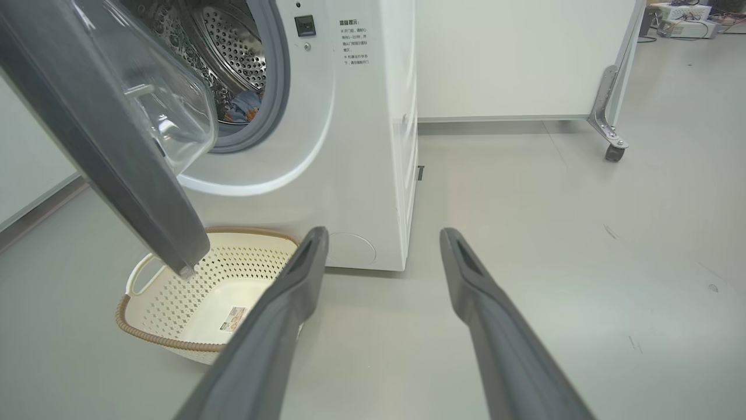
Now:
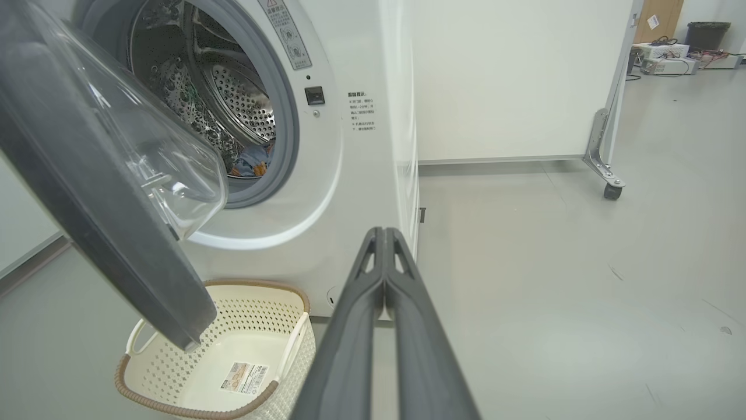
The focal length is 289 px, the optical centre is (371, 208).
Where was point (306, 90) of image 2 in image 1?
[296, 19]
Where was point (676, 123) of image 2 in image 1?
[688, 88]
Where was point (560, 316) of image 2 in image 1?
[550, 270]
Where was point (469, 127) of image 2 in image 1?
[473, 83]
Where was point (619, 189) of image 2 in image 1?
[621, 150]
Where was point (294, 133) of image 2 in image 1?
[284, 70]
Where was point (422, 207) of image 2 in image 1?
[420, 166]
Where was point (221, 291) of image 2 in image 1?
[218, 239]
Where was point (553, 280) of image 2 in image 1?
[547, 237]
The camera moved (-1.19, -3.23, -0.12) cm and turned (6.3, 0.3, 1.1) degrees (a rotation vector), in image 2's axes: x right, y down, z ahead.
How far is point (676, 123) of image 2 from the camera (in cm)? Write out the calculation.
In image 1: (688, 88)
Lens distortion: too large to triangulate
Depth ≈ 115.5 cm
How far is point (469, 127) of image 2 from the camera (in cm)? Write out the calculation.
In image 1: (473, 83)
Lens distortion: small
Without the rotation = (473, 83) rotated by (-6.3, -0.3, -1.1) degrees = (465, 118)
Shift in y = 118 - 127 = -9 px, too small to triangulate
Depth ≈ 92.3 cm
